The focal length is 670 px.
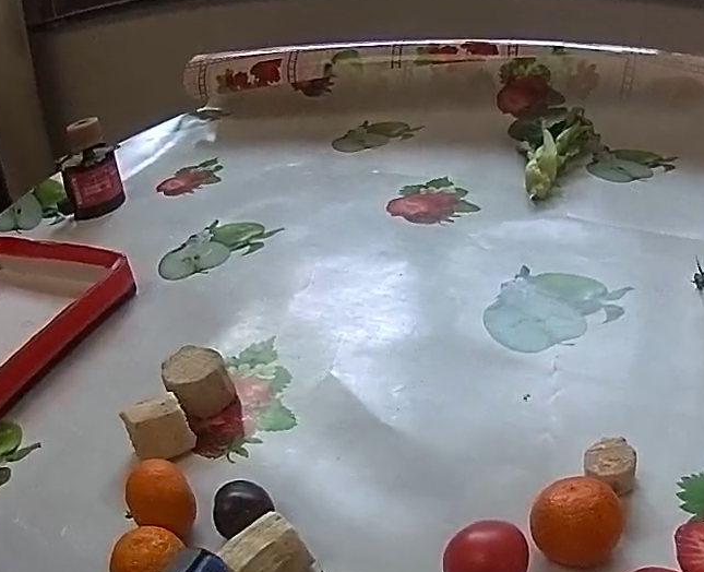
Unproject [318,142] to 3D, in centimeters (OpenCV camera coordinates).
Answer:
(-4.0, -15.3, 71.3)

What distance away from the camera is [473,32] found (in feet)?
4.75

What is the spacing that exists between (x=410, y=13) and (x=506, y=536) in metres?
1.47

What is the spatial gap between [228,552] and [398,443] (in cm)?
10.5

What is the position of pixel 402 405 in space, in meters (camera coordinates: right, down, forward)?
(0.025, 0.061, 0.339)

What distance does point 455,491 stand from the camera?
28.4 cm

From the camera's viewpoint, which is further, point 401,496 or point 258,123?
point 258,123

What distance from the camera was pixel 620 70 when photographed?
25.68 inches

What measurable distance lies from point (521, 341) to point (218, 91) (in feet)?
1.83

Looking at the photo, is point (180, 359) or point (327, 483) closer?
point (327, 483)

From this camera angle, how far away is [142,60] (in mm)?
1970

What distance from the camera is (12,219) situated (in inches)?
24.88

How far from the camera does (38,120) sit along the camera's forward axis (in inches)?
82.14

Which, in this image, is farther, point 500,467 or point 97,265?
point 97,265

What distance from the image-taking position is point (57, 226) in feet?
2.07

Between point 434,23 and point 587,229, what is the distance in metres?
1.16

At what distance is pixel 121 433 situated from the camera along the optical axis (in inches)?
13.82
